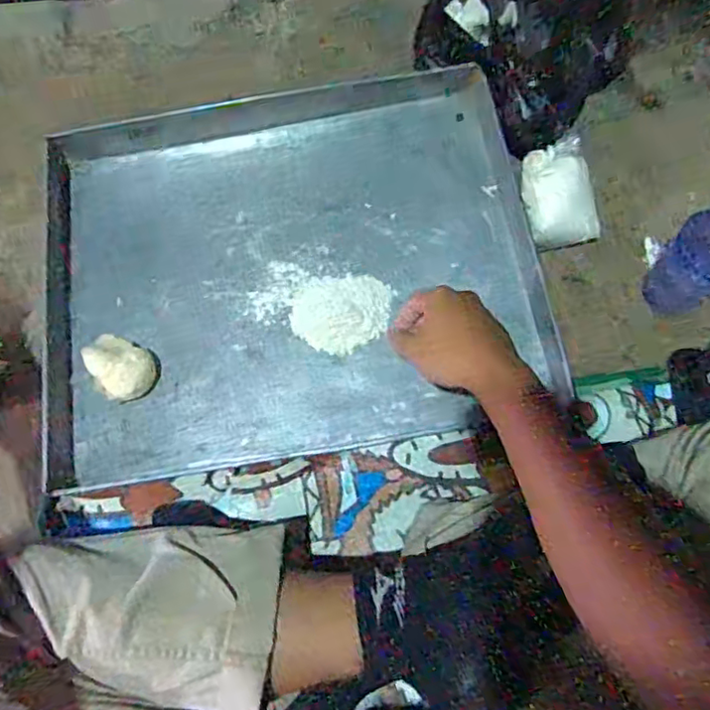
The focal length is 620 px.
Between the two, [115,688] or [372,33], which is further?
[372,33]

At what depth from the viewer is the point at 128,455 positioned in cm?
62.6

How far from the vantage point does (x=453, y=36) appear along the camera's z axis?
76.7cm

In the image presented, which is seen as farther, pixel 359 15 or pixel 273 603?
pixel 359 15

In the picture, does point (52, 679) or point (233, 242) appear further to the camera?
point (233, 242)

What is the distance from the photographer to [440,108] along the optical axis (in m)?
0.730

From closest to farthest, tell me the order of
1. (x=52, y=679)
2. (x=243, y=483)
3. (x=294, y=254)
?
(x=52, y=679) → (x=243, y=483) → (x=294, y=254)

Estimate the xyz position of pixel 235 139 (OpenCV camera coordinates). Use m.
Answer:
(-0.142, -0.257, 0.738)

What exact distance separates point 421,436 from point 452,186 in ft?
0.965

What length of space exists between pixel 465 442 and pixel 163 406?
315mm

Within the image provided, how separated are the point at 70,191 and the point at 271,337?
293 mm

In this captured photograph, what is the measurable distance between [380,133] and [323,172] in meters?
0.084

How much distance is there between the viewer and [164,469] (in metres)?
0.618

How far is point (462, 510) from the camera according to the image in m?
0.563

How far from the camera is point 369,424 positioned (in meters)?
0.635

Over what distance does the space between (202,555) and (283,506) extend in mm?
132

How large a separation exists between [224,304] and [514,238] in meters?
0.330

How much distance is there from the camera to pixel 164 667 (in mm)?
447

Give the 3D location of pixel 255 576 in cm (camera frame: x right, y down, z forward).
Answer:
(-7.7, 17.2, 48.1)

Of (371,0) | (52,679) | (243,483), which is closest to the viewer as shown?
(52,679)

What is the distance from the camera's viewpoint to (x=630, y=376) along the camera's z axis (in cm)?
63.4

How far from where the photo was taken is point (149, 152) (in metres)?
0.726

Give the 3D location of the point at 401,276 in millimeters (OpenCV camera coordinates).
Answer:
(52, -87, 690)
